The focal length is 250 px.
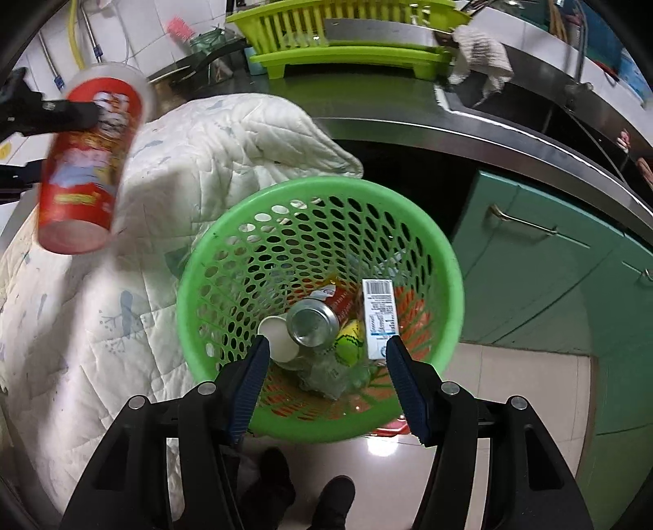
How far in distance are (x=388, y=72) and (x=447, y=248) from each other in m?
0.393

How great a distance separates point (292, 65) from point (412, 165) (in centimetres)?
35.8

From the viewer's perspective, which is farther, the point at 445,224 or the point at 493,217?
the point at 445,224

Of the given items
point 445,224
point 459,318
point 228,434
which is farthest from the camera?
point 445,224

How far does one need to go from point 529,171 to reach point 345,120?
237 millimetres

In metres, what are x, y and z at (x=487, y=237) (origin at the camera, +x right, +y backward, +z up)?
(0.257, -0.336, 0.064)

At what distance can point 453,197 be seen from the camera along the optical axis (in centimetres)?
32.7

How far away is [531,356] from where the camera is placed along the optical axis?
0.710 meters

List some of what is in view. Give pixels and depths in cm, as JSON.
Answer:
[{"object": "yellow ball", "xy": [349, 340], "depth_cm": 32.8}, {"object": "green basket", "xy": [196, 261], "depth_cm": 24.3}, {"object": "quilt", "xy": [228, 146], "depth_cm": 26.6}, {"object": "small white cup", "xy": [279, 338], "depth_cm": 33.4}, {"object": "box", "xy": [378, 314], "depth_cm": 30.2}, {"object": "can", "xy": [312, 321], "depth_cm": 28.2}]

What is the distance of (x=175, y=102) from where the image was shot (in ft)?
1.281

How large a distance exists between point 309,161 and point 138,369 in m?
0.326

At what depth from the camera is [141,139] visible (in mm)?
336

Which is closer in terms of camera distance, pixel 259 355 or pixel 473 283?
pixel 259 355

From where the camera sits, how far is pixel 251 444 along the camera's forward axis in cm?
72.1

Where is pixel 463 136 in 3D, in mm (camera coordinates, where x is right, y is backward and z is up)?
(155, -218, 159)

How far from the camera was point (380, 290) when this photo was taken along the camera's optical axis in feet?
1.048

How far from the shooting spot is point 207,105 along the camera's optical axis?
0.339 metres

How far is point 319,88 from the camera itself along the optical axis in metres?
0.317
